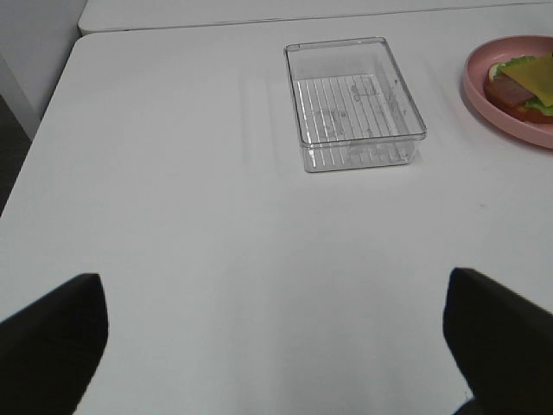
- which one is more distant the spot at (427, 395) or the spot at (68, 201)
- the spot at (68, 201)
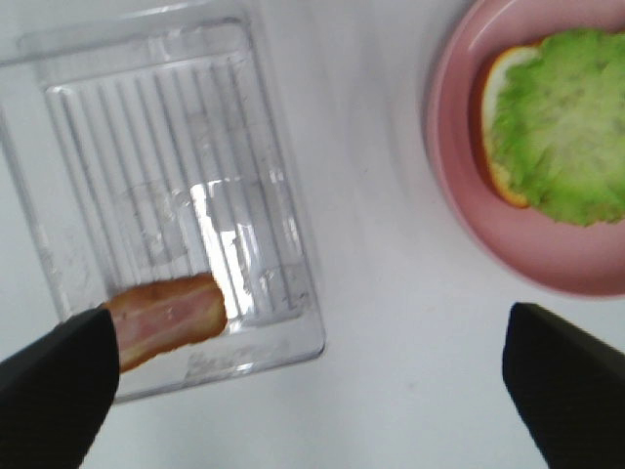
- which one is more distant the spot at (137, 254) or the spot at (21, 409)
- the spot at (137, 254)
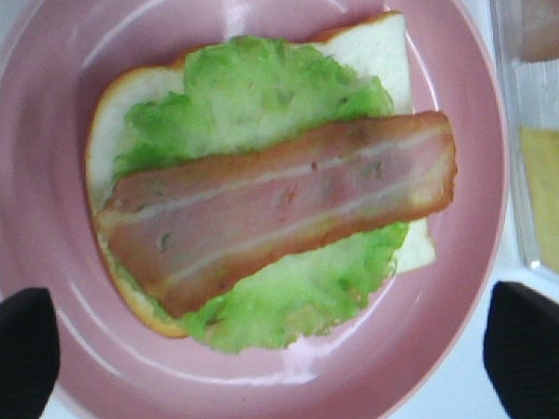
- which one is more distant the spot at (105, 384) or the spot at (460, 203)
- the spot at (460, 203)
